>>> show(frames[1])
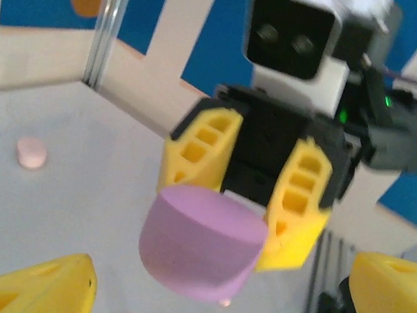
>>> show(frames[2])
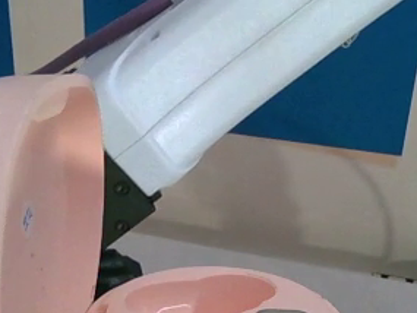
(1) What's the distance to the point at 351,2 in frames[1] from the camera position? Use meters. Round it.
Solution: Approximately 0.14 meters.
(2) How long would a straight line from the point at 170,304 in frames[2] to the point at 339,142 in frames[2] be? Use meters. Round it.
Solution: It comes to 0.64 meters.
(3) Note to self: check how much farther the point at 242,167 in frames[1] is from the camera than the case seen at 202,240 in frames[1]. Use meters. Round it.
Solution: By about 0.11 meters.
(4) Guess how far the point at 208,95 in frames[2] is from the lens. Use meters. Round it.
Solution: It's 0.23 meters away.
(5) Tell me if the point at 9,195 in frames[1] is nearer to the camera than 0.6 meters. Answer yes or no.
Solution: Yes.
